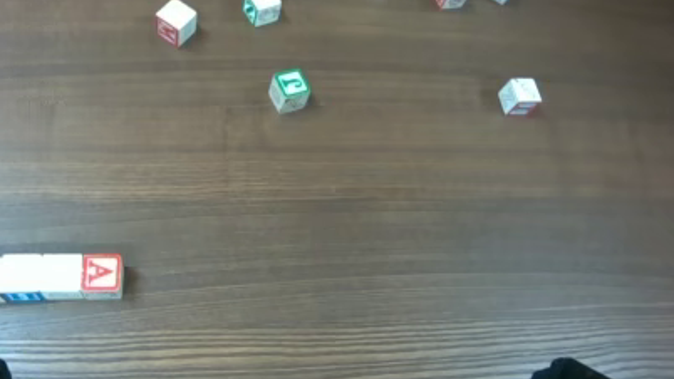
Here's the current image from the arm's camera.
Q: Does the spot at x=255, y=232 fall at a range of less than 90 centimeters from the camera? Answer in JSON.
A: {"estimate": true}
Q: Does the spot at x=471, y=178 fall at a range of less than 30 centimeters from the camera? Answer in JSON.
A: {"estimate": false}
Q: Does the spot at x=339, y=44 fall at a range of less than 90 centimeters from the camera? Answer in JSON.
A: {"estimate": true}
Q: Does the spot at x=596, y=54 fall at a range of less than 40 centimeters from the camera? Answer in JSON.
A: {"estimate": false}
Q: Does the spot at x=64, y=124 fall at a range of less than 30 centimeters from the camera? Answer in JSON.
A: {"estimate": false}
